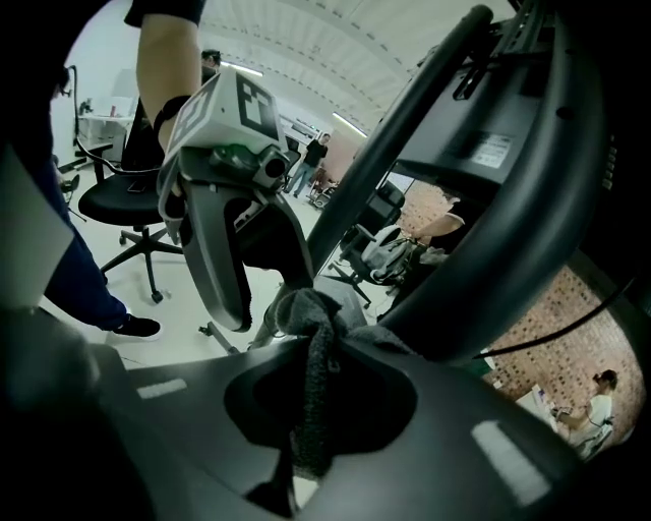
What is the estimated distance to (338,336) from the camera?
9.7 cm

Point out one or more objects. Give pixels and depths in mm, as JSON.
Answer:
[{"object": "grey cloth", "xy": [306, 324], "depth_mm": 94}]

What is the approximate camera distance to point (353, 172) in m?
0.202

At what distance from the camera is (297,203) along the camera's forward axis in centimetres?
353.8

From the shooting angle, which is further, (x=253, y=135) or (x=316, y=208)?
(x=316, y=208)

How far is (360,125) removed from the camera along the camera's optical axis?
3.666 meters

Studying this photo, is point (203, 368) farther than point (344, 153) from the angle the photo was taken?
No

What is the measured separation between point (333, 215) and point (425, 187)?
3.459 m

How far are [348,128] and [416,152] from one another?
16.998 ft

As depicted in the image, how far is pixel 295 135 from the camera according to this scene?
3.820m

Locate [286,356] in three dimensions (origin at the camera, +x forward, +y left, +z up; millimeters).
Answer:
(73, 22, -51)

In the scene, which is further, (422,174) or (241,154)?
(422,174)

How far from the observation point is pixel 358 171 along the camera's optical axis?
0.198 m

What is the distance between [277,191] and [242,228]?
0.172ft

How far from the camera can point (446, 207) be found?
2.291 meters

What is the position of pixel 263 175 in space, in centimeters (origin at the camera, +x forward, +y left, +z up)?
(11.6, 5.4, 7.3)

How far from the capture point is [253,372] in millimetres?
54

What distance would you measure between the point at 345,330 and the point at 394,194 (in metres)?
1.632
